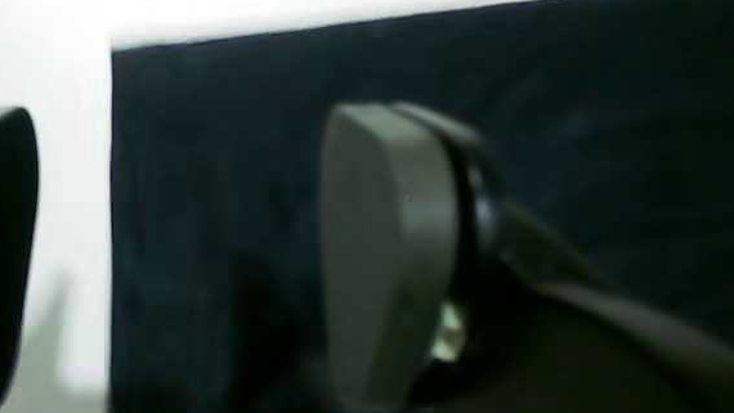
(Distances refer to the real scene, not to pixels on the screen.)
spatial distance the spot at pixel (173, 85) to the spot at pixel (260, 140) = 3.8 cm
viewer distance to the spot at pixel (260, 140) = 24.4 cm
the spot at pixel (634, 54) ↔ the spot at pixel (542, 158) distance = 4.6 cm
foreground pick, the spot at pixel (634, 54) vs the spot at pixel (90, 363) = The spot at pixel (90, 363)
the spot at pixel (90, 363) → the spot at pixel (325, 80) length = 12.8 cm
